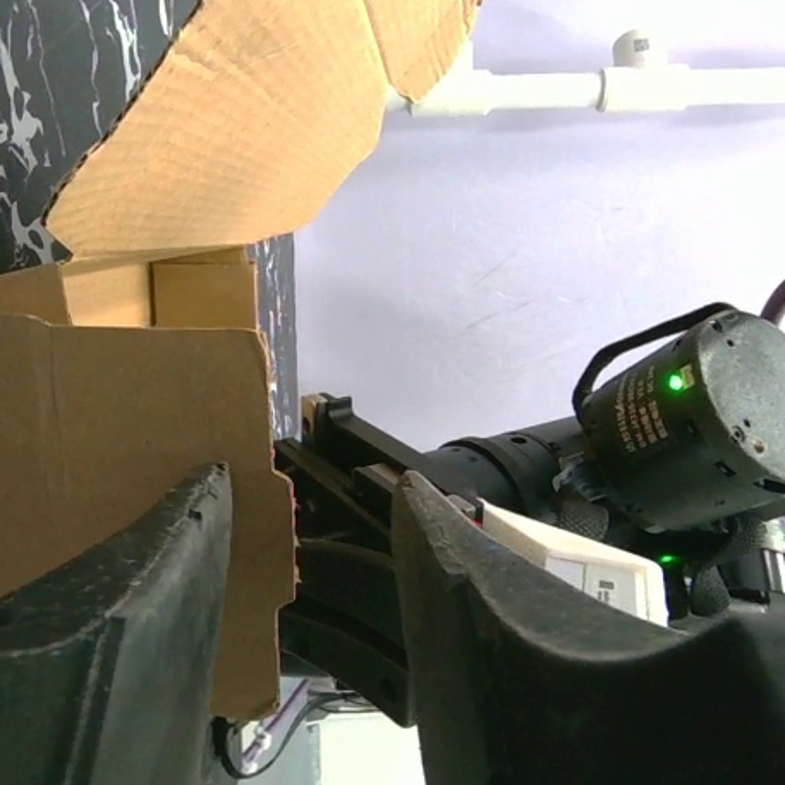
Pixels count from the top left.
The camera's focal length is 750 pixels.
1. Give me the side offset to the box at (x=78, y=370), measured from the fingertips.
Estimate: 1.9 inches left.
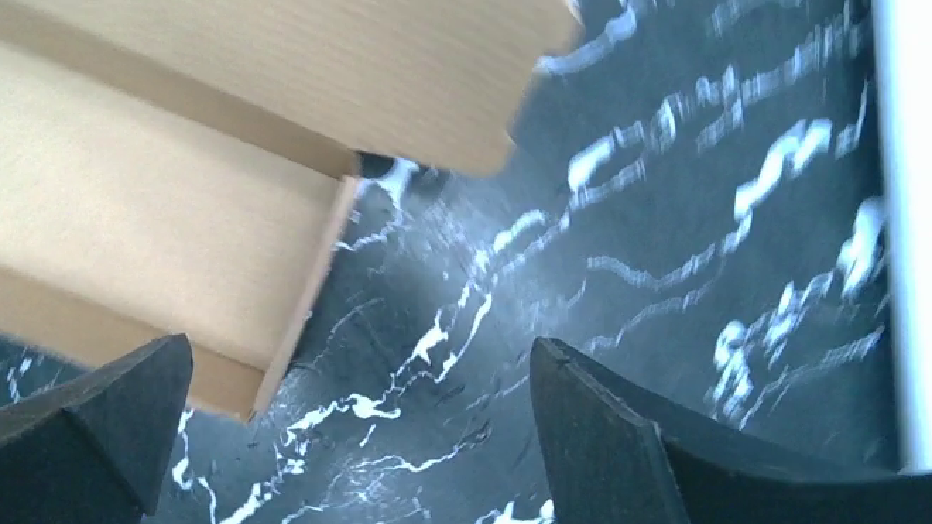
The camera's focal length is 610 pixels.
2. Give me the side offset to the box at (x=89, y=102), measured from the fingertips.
Estimate: 4.5 inches left.
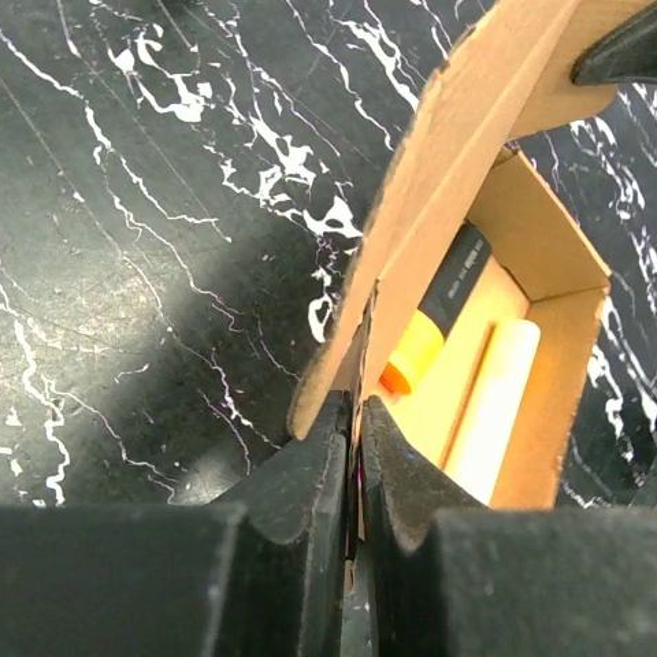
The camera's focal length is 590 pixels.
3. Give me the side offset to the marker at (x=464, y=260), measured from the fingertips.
Estimate: 2.1 inches right.
